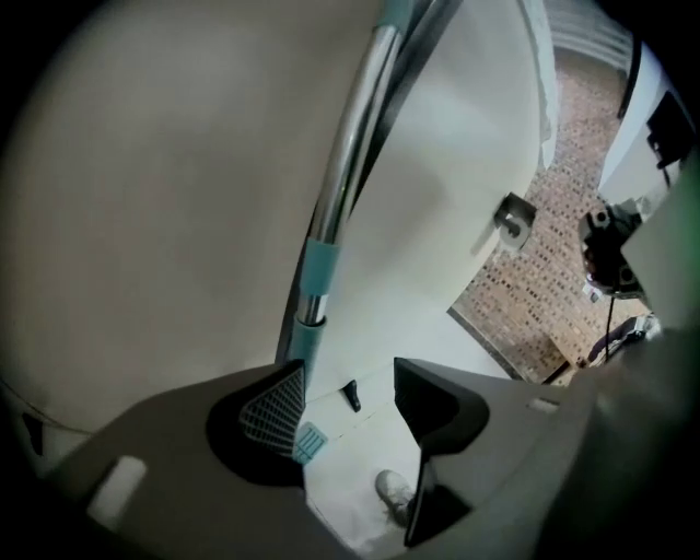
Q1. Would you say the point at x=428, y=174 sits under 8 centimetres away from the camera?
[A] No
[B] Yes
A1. [A]

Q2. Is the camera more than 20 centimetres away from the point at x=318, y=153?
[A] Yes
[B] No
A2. [B]

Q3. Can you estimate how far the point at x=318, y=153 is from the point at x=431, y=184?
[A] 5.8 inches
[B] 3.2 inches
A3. [A]

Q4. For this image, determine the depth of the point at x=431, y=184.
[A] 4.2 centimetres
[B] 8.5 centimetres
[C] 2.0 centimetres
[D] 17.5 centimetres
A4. [D]

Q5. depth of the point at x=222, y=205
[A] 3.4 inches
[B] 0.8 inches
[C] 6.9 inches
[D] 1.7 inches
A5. [A]

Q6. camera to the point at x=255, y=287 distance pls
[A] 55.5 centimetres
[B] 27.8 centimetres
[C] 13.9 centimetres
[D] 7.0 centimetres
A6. [C]

